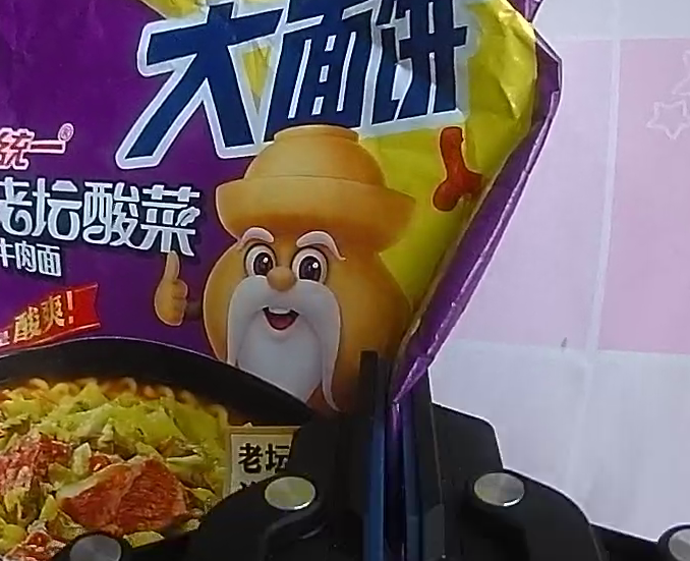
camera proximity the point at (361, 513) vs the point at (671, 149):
point at (361, 513)
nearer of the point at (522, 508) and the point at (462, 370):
point at (522, 508)
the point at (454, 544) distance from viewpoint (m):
0.07
